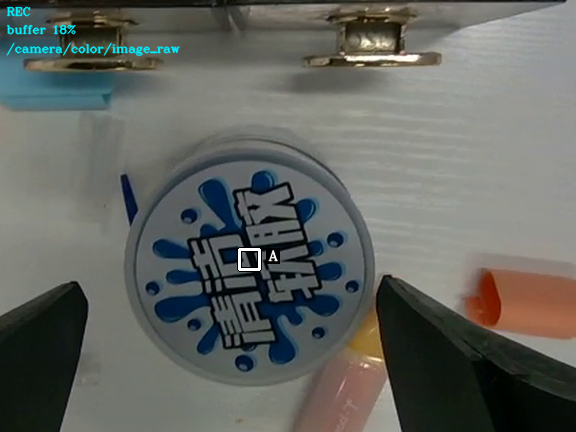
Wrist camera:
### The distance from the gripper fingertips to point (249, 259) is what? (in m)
0.016

